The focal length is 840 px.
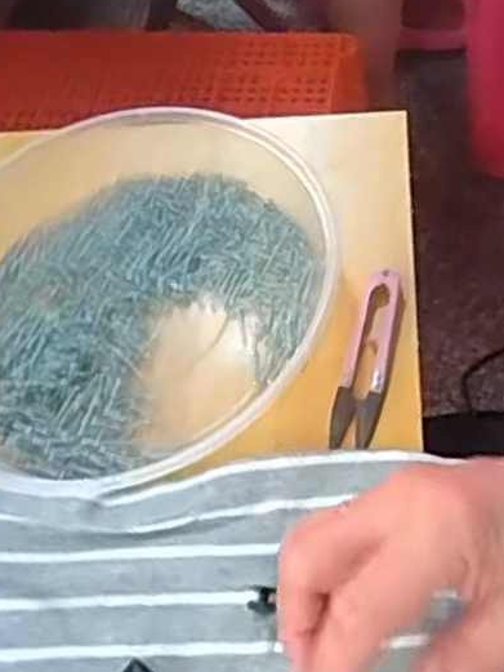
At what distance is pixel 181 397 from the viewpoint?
0.458 meters

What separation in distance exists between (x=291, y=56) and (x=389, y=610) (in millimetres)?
720

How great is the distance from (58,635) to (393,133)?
320 millimetres

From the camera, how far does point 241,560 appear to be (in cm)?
41.3

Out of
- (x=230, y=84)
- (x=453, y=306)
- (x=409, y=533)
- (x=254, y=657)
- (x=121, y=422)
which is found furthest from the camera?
(x=453, y=306)

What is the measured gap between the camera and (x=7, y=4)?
139.2cm

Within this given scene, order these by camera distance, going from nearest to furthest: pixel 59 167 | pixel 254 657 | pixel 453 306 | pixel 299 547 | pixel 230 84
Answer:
pixel 299 547 → pixel 254 657 → pixel 59 167 → pixel 230 84 → pixel 453 306

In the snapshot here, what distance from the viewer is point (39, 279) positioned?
1.644ft

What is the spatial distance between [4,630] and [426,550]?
0.707 ft

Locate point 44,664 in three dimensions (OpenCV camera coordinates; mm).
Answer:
(-85, 135, 411)

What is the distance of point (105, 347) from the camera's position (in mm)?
471

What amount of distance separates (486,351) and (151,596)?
69.4 centimetres

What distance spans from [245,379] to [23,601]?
137 millimetres

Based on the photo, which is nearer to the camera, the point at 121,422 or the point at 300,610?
the point at 300,610

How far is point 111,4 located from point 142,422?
3.854ft

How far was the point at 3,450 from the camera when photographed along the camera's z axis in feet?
1.490

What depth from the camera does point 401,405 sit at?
0.448 metres

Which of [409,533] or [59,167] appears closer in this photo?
[409,533]

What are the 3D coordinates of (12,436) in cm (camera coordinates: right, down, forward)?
(-11.5, 4.5, 45.5)

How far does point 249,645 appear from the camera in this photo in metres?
0.397

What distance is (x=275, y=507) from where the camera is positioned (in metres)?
0.418

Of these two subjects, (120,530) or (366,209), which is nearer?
(120,530)

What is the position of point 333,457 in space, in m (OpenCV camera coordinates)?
(0.040, 0.056, 0.423)
